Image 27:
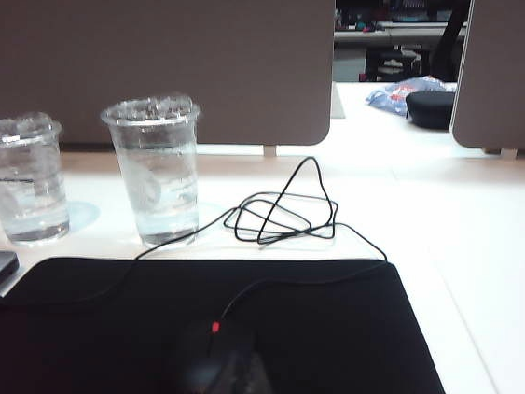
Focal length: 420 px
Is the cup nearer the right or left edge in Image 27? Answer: left
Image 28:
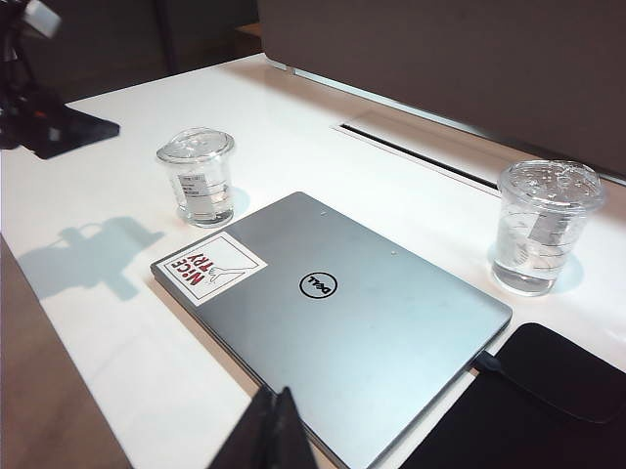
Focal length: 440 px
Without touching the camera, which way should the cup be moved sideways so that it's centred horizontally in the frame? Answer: left
